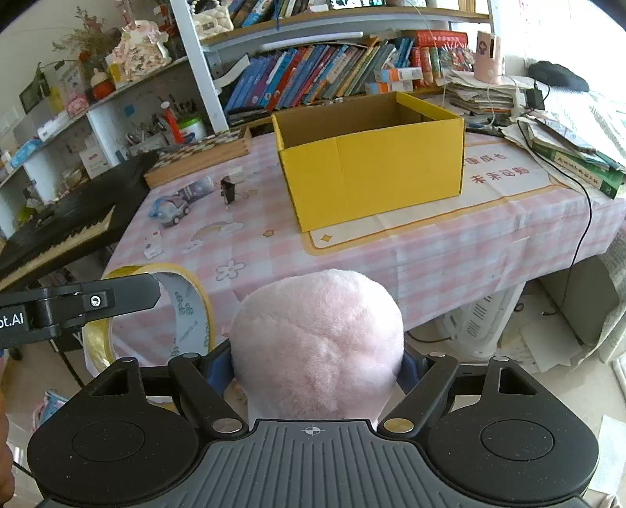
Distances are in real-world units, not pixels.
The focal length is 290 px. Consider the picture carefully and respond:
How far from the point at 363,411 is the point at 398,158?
305mm

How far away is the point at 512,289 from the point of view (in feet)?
2.046

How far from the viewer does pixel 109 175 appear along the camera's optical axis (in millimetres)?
709

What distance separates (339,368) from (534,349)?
3.726ft

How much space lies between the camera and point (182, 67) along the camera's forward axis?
77.7 cm

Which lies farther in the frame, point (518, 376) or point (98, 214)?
point (98, 214)

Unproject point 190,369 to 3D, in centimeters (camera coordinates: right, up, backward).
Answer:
(-3.7, -3.0, -7.9)

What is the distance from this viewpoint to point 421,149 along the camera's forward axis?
31.6 cm

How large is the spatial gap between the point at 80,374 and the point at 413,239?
1.729 metres

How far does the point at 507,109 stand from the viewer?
0.580m

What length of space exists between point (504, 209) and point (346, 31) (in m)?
0.773

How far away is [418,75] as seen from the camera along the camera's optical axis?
2.355 ft

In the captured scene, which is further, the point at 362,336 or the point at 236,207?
the point at 236,207

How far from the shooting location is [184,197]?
502mm

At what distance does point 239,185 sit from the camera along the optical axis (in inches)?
20.88

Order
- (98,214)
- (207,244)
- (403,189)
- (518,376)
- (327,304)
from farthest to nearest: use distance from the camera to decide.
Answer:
(98,214), (207,244), (403,189), (327,304), (518,376)

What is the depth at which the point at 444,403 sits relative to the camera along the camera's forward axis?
0.231 ft

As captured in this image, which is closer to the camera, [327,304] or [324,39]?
[327,304]

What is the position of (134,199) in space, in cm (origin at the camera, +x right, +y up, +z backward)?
(-43.4, 17.2, -59.2)

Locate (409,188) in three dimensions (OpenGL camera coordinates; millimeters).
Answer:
(122, 106, -353)

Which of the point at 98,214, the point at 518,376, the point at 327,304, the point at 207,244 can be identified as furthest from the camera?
the point at 98,214

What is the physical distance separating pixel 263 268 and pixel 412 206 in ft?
0.698

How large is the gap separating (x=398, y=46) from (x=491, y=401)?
999mm
